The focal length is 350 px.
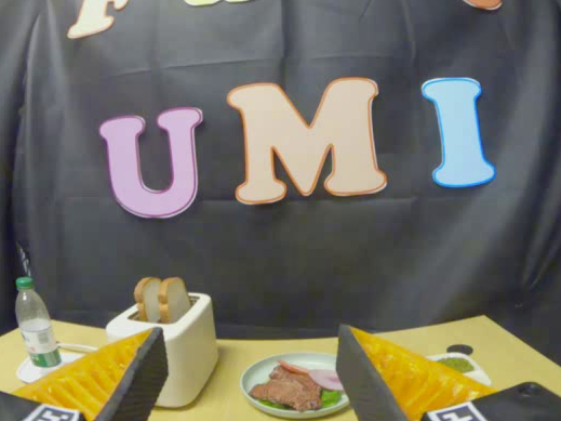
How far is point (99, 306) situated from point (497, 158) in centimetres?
111.1

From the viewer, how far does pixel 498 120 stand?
2.306 ft

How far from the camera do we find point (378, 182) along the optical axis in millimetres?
755

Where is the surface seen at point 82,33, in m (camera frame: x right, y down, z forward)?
(-0.599, -0.615, 0.824)

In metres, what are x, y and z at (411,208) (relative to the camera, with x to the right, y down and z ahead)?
(0.290, -0.003, 0.749)

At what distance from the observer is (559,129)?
63.6 cm

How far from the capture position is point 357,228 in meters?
0.769

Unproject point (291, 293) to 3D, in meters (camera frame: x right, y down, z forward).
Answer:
(0.026, 0.221, 0.798)

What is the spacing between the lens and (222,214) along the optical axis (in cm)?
80.3

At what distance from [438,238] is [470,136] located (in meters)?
0.276

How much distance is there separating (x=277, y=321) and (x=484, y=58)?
89.9 centimetres

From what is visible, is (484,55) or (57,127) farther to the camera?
(57,127)

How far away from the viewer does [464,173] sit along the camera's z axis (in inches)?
28.42

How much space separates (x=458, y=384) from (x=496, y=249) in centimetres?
75.5

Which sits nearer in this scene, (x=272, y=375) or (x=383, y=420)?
(x=383, y=420)

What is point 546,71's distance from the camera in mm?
630

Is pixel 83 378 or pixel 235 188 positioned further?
pixel 235 188

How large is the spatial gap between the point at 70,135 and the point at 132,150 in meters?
0.221

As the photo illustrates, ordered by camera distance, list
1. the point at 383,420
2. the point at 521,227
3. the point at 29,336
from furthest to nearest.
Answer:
the point at 521,227
the point at 29,336
the point at 383,420

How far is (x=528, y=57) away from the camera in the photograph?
0.656m

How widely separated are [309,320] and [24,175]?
37.02 inches

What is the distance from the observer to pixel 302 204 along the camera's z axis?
0.779m

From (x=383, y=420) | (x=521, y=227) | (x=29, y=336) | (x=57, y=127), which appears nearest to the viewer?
(x=383, y=420)
